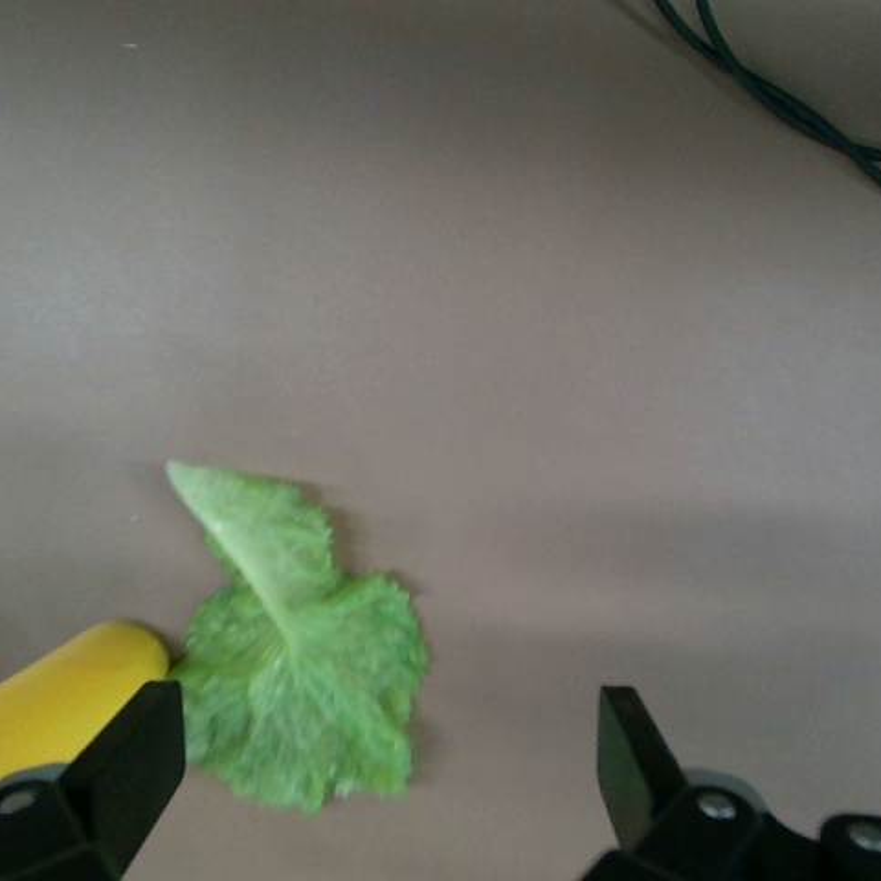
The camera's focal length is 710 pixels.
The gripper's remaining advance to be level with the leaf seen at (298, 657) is 14.1 cm.
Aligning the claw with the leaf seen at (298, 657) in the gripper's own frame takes 5.1 cm left and 5.0 cm down.
